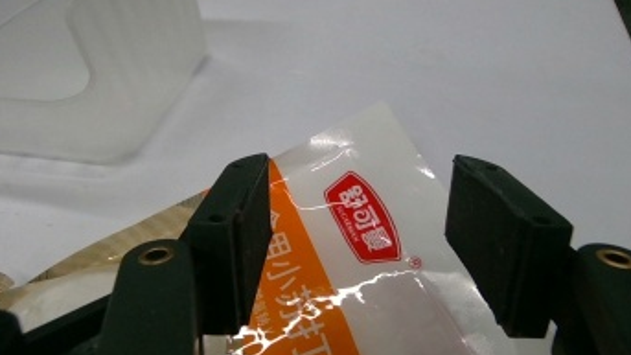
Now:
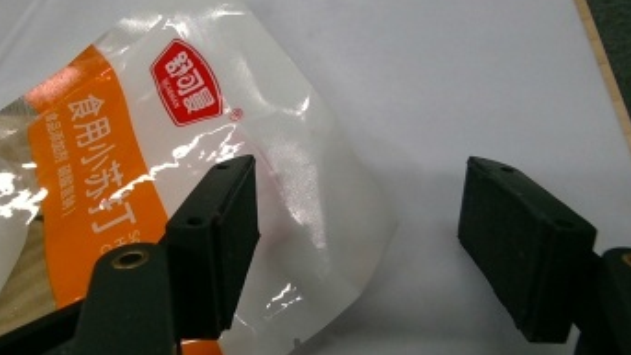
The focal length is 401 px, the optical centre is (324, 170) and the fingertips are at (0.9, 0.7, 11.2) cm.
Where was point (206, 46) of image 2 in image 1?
[381, 186]
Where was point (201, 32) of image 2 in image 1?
[375, 171]
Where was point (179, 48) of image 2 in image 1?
[353, 181]
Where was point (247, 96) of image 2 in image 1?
[423, 246]
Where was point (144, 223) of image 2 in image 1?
out of view
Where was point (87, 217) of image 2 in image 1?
[286, 342]
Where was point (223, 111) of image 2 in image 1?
[402, 256]
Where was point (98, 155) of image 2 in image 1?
[284, 273]
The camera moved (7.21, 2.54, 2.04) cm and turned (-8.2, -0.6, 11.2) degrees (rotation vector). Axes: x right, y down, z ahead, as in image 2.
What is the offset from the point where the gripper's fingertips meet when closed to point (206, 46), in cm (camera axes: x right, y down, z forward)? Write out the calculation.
Match in image 1: (381, 186)
Lens distortion: small
Without the rotation = (381, 186) rotated by (8.2, 0.6, -11.2) degrees = (382, 117)
Parallax in x = 382 - 206 = 176 px
Pixels from centre = 382 - 324 = 58 px
Depth = (focal length * move right - pixels from centre * move ahead) / parallax = (401 * 7.21 - 58 * 2.04) / 176 = (2891.21 - 118.32) / 176 = 2772.89 / 176 = 15.8 cm
Right of the camera = (x - centre x) * depth / focal length = (206 - 324) * 15.8 / 401 = -4.6 cm
Down from the camera = (y - centre y) * depth / focal length = (46 - 170) * 15.8 / 401 = -4.9 cm
Offset = (right, down, depth) - fingertips = (-4.6, -4.9, 15.8) - (0.9, 0.7, 11.2) = (-5.5, -5.6, 4.6) cm
Between the fingers? no
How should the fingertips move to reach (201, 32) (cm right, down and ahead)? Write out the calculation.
Match in image 1: (375, 171)
Lens distortion: small
Without the rotation = (375, 171) rotated by (8.2, 0.6, -11.2) degrees = (373, 103)
Parallax in x = 373 - 201 = 172 px
Pixels from centre = 373 - 324 = 49 px
Depth = (focal length * move right - pixels from centre * move ahead) / parallax = (401 * 7.21 - 49 * 2.04) / 172 = (2891.21 - 99.96) / 172 = 2791.25 / 172 = 16.2 cm
Right of the camera = (x - centre x) * depth / focal length = (201 - 324) * 16.2 / 401 = -5.0 cm
Down from the camera = (y - centre y) * depth / focal length = (32 - 170) * 16.2 / 401 = -5.6 cm
Offset = (right, down, depth) - fingertips = (-5.0, -5.6, 16.2) - (0.9, 0.7, 11.2) = (-5.9, -6.3, 5.0) cm
Between the fingers? no
